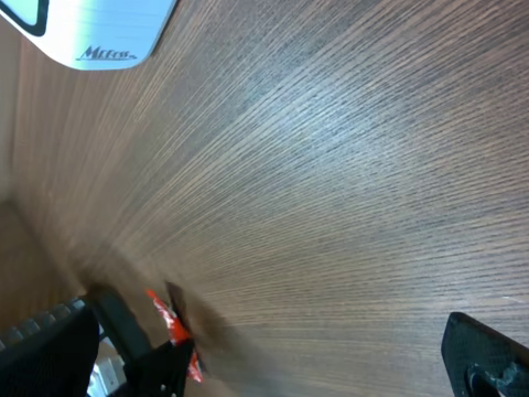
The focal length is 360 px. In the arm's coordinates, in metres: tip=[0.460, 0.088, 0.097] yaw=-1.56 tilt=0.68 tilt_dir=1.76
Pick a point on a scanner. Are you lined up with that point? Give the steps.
Scanner: pixel (87, 27)
Spot straight below the gripper: (415, 179)
Offset right in the picture ~ -0.174 m
Offset up in the picture ~ 0.059 m
Picture right, in the arm's axes = (cos(yaw), sin(yaw)) = (cos(-1.56), sin(-1.56)) = (0.011, -1.000)
Picture up, in the arm's axes = (-sin(yaw), cos(yaw)) = (1.000, 0.011)
Move = offset right * picture right + offset up * picture up = -0.174 * (0.011, -1.000) + 0.059 * (1.000, 0.011) = (0.057, 0.175) m
Goal = tip + move = (0.460, 0.088) + (0.057, 0.175) = (0.517, 0.263) m
Length of the move = sqrt(0.057**2 + 0.175**2) = 0.184 m
Lined up (within 0.02 m)? 0.184 >= 0.02, so no
